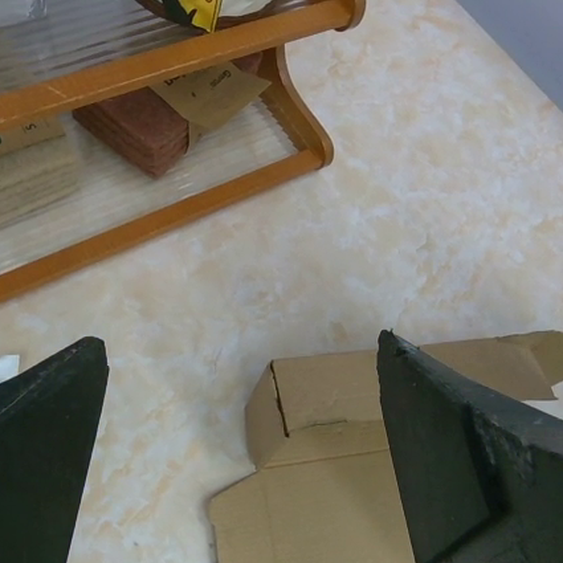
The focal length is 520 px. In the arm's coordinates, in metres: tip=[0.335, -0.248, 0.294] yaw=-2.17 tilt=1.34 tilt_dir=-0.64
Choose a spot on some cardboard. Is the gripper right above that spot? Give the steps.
Cardboard: pixel (313, 526)
Where the gripper would land: (178, 466)
Error right in the picture ≈ 0.104 m
Error up in the picture ≈ -0.041 m
Picture right, in the arm's axes = (cos(yaw), sin(yaw)) = (cos(-2.17), sin(-2.17)) = (-0.564, -0.826)
Picture up, in the arm's axes = (-sin(yaw), cos(yaw)) = (0.826, -0.564)
Move = error right × picture right + error up × picture up = 0.104 × (-0.564, -0.826) + (-0.041) × (0.826, -0.564) = (-0.093, -0.063) m
Target = tip + move = (0.335, -0.248) + (-0.093, -0.063) = (0.242, -0.311) m
Distance to move = √((-0.093)² + (-0.063)²) = 0.112 m
Lined up (within 0.02 m)? 0.112 ≥ 0.02, so no
